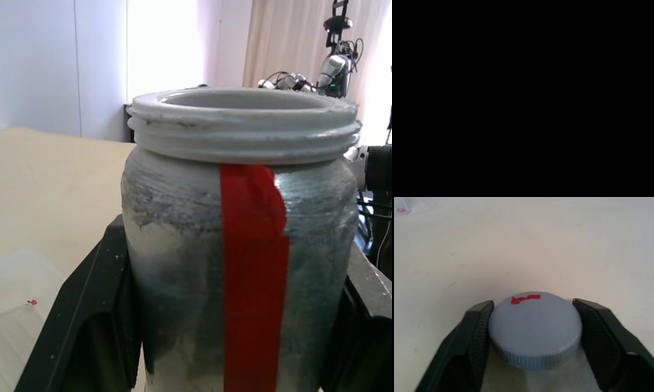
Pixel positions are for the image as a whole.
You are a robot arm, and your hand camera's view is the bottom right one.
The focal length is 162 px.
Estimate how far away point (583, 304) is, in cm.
8.4
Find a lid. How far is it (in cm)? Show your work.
Location: (534, 329)
Endpoints: (491, 338), (580, 323)
Apparent size = √((580 - 491)² + (338 - 323)²) = 90 px
Physical size ≈ 4.4 cm
Distance from the camera = focal length × physical size / apparent size = 162 × 4.4 / 90 = 7.9 cm
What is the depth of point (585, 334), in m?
0.080
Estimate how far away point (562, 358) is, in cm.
7.0
